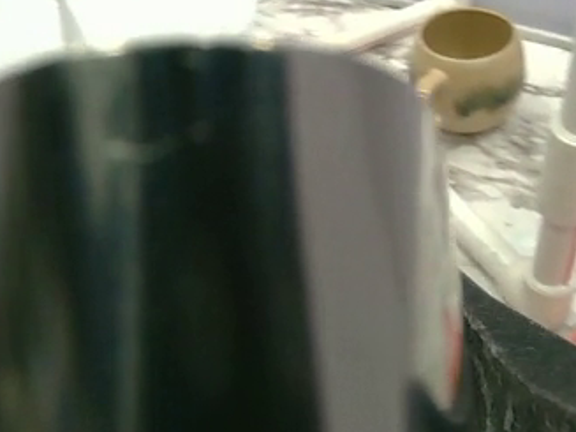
> What's the depth to the point at [134, 34]?
A) 32 cm
B) 50 cm
C) 77 cm
D) 119 cm
A) 32 cm
> The point at [198, 404] vs the point at [525, 261], which is nearer the lens?
A) the point at [198, 404]
B) the point at [525, 261]
A) the point at [198, 404]
> Which of these two is further from the camera: the point at [41, 401], the point at [451, 78]?
A) the point at [451, 78]
B) the point at [41, 401]
A) the point at [451, 78]
> What is the distance between the point at [451, 78] and the point at [191, 409], measured point to point?
A) 51 cm
B) 36 cm
A) 51 cm
